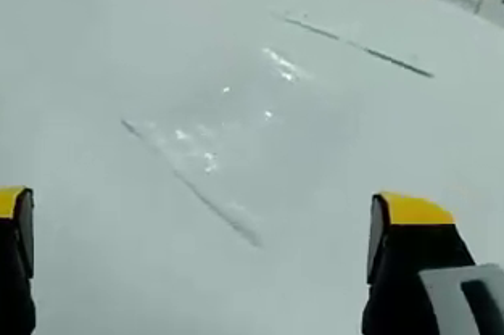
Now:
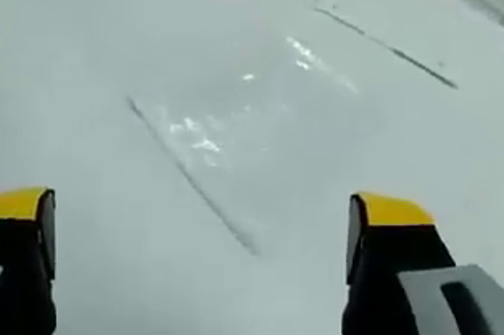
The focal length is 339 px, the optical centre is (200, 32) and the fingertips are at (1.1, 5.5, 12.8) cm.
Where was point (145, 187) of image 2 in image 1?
[146, 195]
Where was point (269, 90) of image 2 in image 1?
[253, 99]
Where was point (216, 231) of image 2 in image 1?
[217, 230]
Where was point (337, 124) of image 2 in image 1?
[322, 124]
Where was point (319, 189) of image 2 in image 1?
[312, 184]
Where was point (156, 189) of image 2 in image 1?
[157, 196]
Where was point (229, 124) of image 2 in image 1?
[219, 133]
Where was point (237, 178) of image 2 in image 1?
[232, 180]
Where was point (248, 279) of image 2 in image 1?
[251, 274]
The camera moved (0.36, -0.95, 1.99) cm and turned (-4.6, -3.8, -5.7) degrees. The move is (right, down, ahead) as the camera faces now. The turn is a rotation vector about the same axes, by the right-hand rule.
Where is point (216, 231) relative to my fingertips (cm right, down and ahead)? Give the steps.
In image 1: (217, 230)
Lens distortion: large, but it has little effect on this depth
Without the rotation = (217, 230) rotated by (4.6, 3.8, 5.7) degrees = (221, 197)
Shift in y = 197 - 231 = -34 px
Pixels from centre = 197 - 32 = 165 px
Depth = (focal length * move down - pixels from centre * move ahead) / shift = (339 * (-0.95) - 165 * 1.99) / (-34) = (-322.05 - 328.35) / (-34) = -650.4 / (-34) = 19.1 cm
Right of the camera ~ 1.1 cm
Down from the camera ~ 12.8 cm
Offset = (right, down, depth) - fingertips = (1.1, 12.8, 19.1) - (1.1, 5.5, 12.8) = (0.0, 7.3, 6.3) cm
Between the fingers? no
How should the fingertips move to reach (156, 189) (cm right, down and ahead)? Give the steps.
In image 1: (157, 196)
Lens distortion: too large to triangulate
Depth ~ 21.6 cm
Right of the camera ~ -3.0 cm
Down from the camera ~ 10.9 cm
Offset = (right, down, depth) - fingertips = (-3.0, 10.9, 21.6) - (1.1, 5.5, 12.8) = (-4.1, 5.4, 8.8) cm
Between the fingers? no
